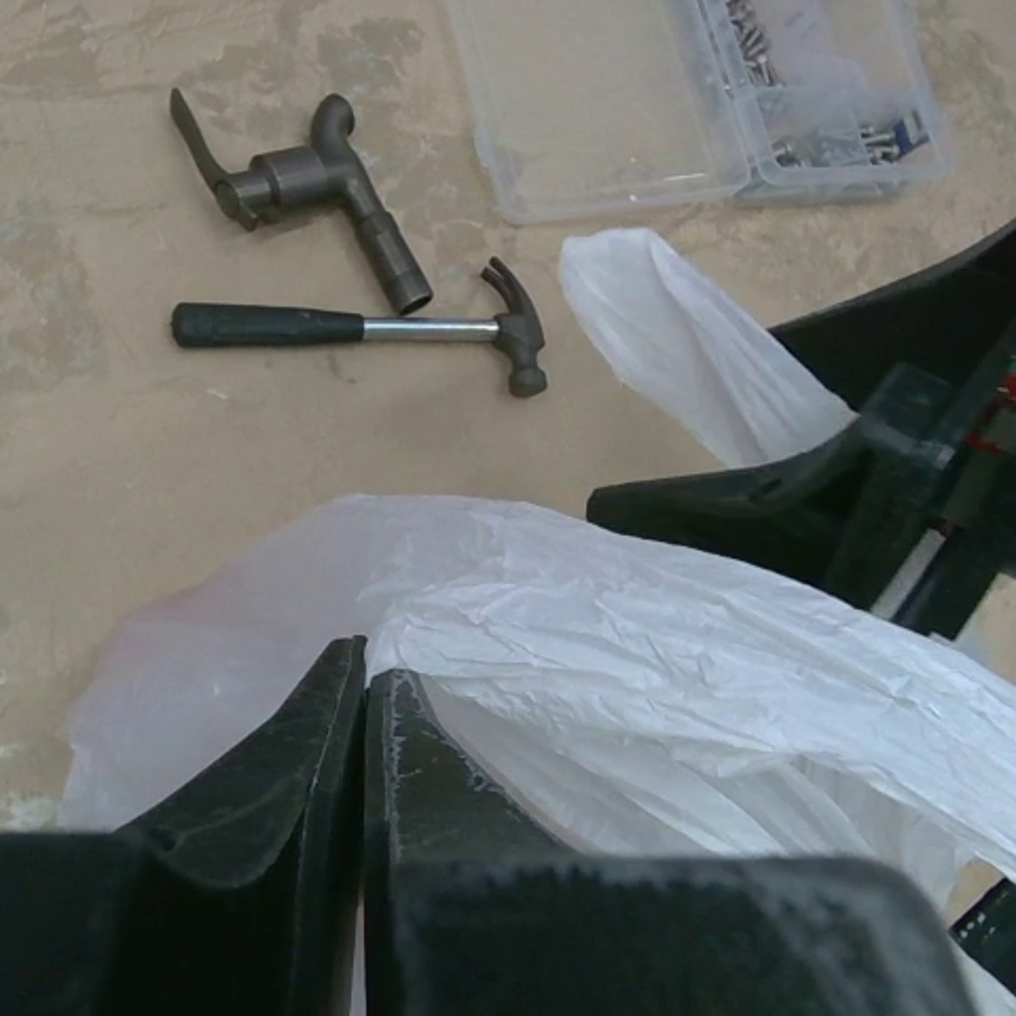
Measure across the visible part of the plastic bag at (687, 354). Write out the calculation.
True size ~ 3.7 cm
Opposite edges: (651, 397), (734, 302)
Size in the image = sqrt((734 - 651)**2 + (397 - 302)**2) = 126 px
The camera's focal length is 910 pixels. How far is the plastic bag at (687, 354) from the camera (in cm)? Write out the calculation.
Distance from the camera = focal length * true size / size in the image = 910 * 3.7 / 126 = 26.7 cm
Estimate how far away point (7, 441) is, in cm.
35.3
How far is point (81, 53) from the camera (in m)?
0.40
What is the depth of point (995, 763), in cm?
14.7
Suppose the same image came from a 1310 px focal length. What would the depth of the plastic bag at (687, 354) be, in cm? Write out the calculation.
Distance from the camera = focal length * true size / size in the image = 1310 * 3.7 / 126 = 38.5 cm
